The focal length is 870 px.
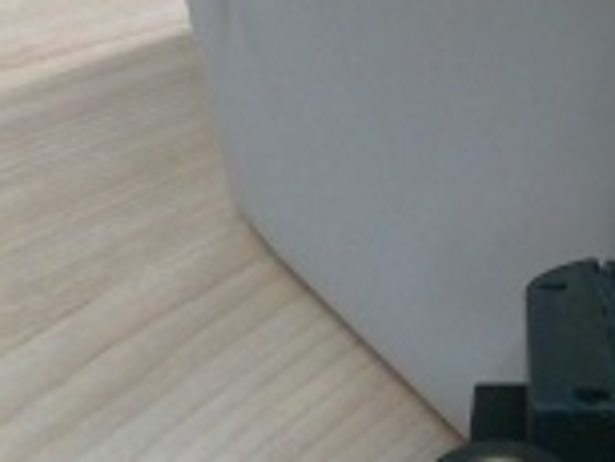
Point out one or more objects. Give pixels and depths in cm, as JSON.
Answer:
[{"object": "white wall", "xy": [472, 130], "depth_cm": 11.6}]

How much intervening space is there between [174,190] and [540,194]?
0.130 metres

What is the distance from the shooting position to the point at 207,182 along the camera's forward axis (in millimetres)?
225

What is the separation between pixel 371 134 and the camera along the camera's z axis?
5.76 inches

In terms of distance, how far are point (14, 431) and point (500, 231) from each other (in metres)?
0.105

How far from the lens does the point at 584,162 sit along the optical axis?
96 mm

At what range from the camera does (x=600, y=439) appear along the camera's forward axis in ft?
0.242

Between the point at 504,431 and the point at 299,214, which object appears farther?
the point at 299,214

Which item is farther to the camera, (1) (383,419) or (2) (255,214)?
(2) (255,214)

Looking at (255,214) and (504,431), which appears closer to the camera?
(504,431)

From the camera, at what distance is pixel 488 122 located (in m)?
0.111

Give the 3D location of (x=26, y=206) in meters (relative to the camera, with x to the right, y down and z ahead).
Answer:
(-0.063, -0.005, 0.223)

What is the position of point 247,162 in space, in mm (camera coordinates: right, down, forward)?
(-11, -14, 193)

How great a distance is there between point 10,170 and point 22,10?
73 millimetres

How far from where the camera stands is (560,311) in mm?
91

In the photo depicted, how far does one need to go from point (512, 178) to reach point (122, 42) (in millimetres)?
182

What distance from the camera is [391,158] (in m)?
0.144

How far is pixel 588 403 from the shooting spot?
0.243 ft
